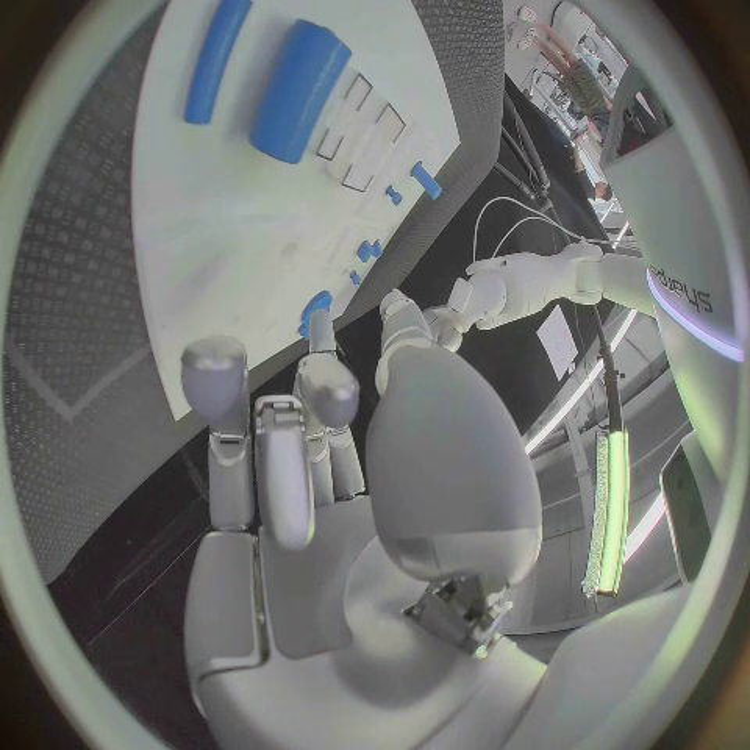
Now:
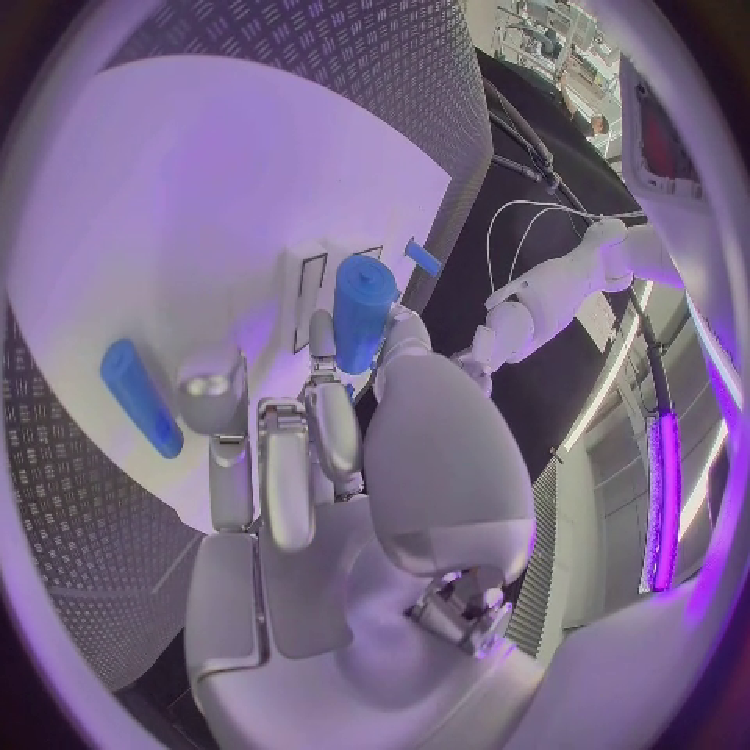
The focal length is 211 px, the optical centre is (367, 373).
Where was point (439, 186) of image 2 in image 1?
[450, 140]
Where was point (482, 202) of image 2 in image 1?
[477, 198]
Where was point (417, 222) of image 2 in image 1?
[427, 155]
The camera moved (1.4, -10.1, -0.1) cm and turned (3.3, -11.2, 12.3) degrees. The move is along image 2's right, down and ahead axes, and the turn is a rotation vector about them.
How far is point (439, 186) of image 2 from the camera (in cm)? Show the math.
Same point in image 1: (450, 140)
Lens distortion: too large to triangulate
Depth by eye: about 22.4 cm
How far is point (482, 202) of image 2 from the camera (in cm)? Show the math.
Same point in image 1: (477, 198)
Lens distortion: too large to triangulate
Depth by eye: about 56.3 cm
